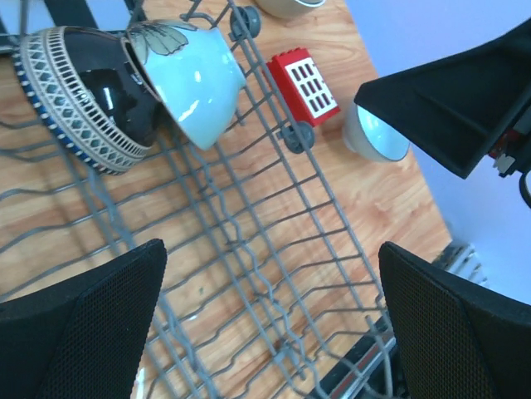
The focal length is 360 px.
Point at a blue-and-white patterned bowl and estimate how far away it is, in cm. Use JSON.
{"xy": [85, 86], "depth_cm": 22.1}
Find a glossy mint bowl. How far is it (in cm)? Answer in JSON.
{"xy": [183, 54], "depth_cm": 26.6}
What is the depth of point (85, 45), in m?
0.228
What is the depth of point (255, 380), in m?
0.347
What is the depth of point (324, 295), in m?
0.426
